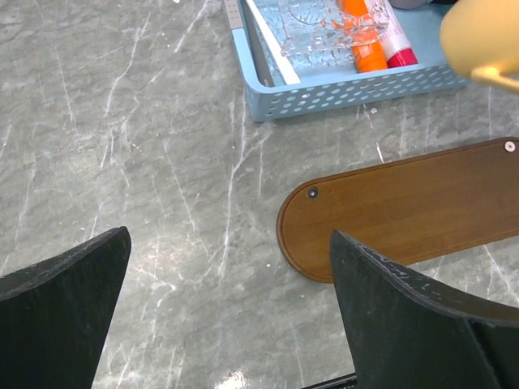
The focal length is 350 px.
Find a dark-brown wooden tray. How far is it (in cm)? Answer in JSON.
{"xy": [428, 206], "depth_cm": 34.5}
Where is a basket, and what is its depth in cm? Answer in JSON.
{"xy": [332, 88], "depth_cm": 32.0}
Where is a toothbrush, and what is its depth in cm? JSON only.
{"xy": [263, 27], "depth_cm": 38.1}
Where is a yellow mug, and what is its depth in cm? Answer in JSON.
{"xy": [507, 36], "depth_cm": 22.5}
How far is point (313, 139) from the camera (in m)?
0.378
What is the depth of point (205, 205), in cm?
35.3
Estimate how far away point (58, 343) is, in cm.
9.4
